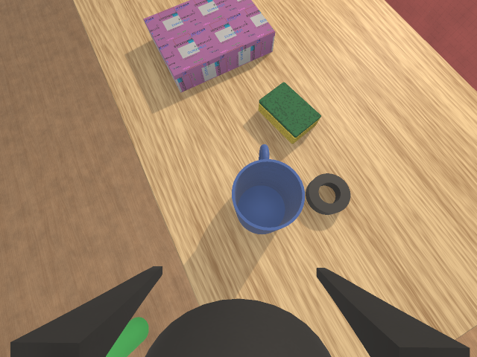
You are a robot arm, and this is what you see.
(1) Is the gripper to the left of the point at (x=365, y=123) in the image? Reply YES or NO.
Solution: YES.
(2) Is the roll of tape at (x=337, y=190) to your left, gripper-wise? Reply YES or NO.
Solution: NO.
(3) What horizontal-and-vertical displacement aligns the gripper with the box at (x=209, y=38)? I need it in cm.
Solution: 5.2 centimeters to the left, 30.7 centimeters up.
(4) In this image, is the sponge at (x=288, y=112) less than 60 centimeters from the tips of the fingers? Reply YES or NO.
Solution: YES.
